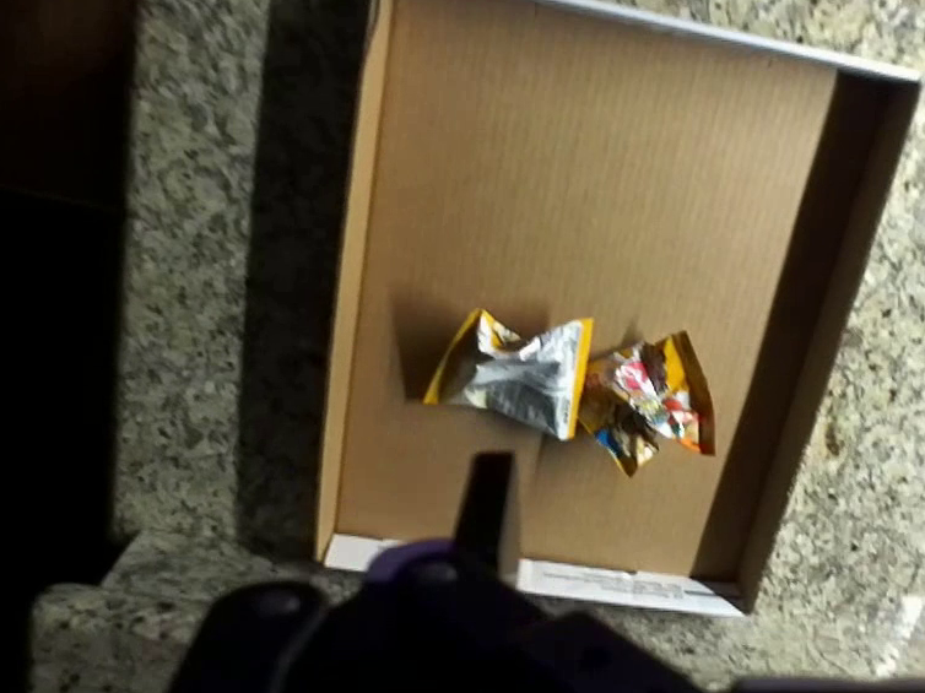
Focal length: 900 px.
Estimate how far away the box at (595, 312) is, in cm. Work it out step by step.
Physical size ≈ 33.9 cm
Edge pixels: (342, 255), (830, 365)
Apparent size = √((830 - 342)² + (365 - 255)²) = 500 px
Distance from the camera = focal length · physical size / apparent size = 900 · 33.9 / 500 = 61.0 cm
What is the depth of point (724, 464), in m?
0.669
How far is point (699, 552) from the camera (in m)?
0.695
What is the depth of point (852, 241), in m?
0.606
